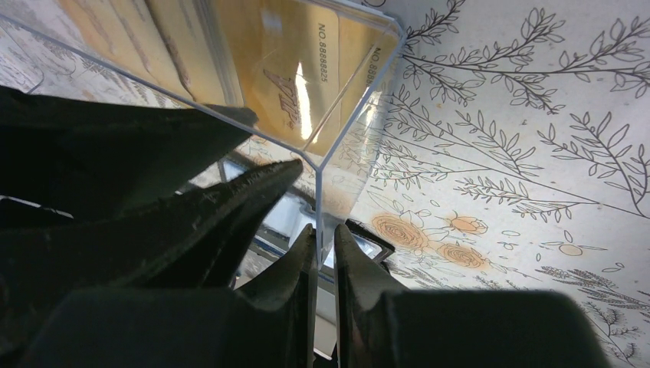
Measured from the camera, the farther of the point at (26, 73) and the point at (561, 232) is the point at (26, 73).
Comparing the point at (557, 281) and the point at (287, 269), the more distant object is the point at (557, 281).
The distance from the camera to the point at (497, 205) is 15.5 centimeters.
Measured from the camera, the point at (216, 156) is 14.8 centimeters away.
In this image, the depth of the point at (221, 50) is roughly 14.9 centimeters.
A string stretched from the point at (287, 269) to the point at (557, 281) would measure 16.7 centimeters.
